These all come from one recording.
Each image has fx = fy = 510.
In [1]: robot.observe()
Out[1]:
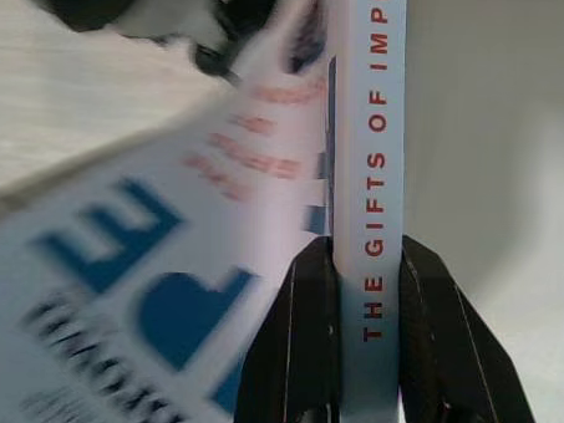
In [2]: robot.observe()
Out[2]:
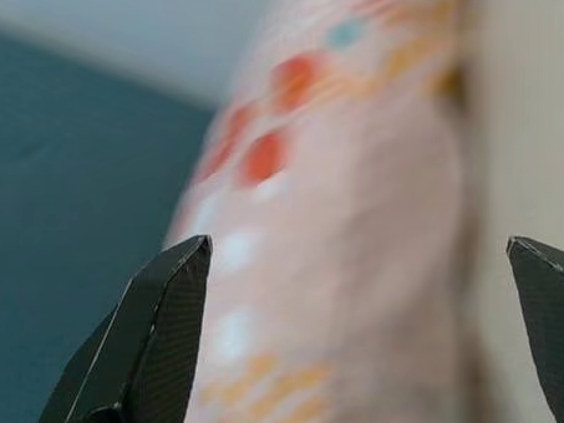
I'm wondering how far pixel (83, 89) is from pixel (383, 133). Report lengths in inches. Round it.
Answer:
30 inches
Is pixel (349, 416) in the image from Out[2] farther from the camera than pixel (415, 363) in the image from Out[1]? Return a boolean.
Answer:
true
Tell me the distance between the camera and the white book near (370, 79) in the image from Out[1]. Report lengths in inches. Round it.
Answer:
3 inches
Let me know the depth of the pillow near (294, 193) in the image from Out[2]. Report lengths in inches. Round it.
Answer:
9 inches
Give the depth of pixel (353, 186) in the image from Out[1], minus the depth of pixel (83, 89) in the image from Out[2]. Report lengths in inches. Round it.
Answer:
-32 inches
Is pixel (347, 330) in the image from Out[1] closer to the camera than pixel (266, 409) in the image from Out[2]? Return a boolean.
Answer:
true
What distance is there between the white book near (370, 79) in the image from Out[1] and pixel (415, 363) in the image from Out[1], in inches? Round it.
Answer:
2 inches
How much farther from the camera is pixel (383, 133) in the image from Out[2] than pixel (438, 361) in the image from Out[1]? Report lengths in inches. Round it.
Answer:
7 inches
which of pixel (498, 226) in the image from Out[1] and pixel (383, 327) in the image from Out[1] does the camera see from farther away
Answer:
pixel (498, 226) in the image from Out[1]
